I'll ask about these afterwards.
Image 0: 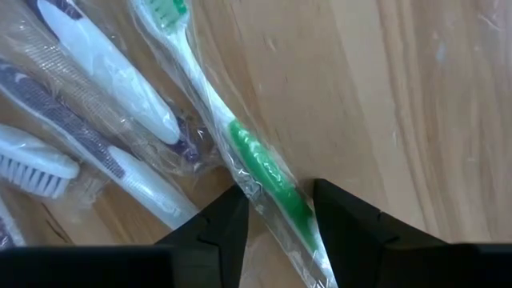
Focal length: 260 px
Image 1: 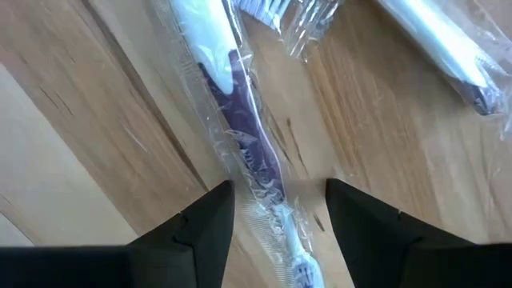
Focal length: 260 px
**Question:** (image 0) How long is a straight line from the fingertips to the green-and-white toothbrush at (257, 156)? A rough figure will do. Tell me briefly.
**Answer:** Straight-line range from the fingertips to the green-and-white toothbrush at (257, 156): 1 inch.

